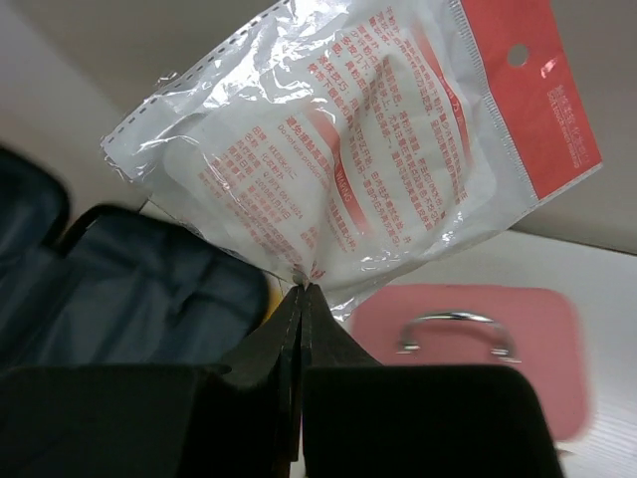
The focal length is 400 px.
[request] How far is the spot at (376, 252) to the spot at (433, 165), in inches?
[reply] 1.6 in
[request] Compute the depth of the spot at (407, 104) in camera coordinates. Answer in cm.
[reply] 14.6 cm
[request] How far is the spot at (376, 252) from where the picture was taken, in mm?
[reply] 158 mm
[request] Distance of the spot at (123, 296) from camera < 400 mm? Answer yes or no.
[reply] No
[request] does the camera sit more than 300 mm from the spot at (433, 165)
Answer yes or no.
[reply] No
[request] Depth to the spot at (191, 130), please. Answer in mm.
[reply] 134 mm
